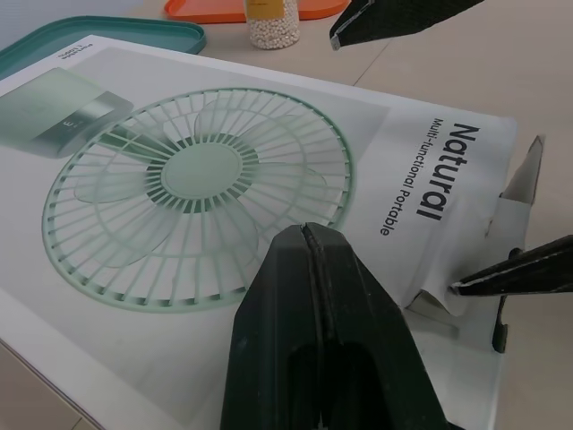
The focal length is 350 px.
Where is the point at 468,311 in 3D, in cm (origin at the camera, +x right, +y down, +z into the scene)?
(4.7, 2.5, 9.2)

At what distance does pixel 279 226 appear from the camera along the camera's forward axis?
0.112m

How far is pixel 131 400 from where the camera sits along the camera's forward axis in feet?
0.268

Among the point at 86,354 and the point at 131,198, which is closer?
the point at 86,354

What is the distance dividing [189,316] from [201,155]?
2.62 inches

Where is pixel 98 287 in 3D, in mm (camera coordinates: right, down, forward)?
(-55, 21, 102)

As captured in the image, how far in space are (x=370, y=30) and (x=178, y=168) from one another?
0.082 m

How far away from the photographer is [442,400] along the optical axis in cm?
8.0

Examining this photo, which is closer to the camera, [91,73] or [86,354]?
[86,354]

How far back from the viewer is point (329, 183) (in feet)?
0.403

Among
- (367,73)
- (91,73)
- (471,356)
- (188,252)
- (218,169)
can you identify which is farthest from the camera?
(367,73)

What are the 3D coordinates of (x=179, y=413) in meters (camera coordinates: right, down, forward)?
(-0.024, 0.044, 0.079)

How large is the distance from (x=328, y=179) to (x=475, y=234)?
49 millimetres

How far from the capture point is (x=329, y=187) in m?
0.122

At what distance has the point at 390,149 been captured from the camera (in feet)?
0.429

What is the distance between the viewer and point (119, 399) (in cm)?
8.2

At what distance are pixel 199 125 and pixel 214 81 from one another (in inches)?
1.47

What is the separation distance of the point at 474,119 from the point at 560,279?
8.0cm

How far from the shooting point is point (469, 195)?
0.114m

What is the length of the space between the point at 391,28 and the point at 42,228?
0.133 m

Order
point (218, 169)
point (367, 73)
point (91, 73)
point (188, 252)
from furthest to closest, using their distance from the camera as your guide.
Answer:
point (367, 73) > point (91, 73) > point (218, 169) > point (188, 252)

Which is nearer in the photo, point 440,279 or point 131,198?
point 440,279

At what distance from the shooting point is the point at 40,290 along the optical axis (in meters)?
0.103
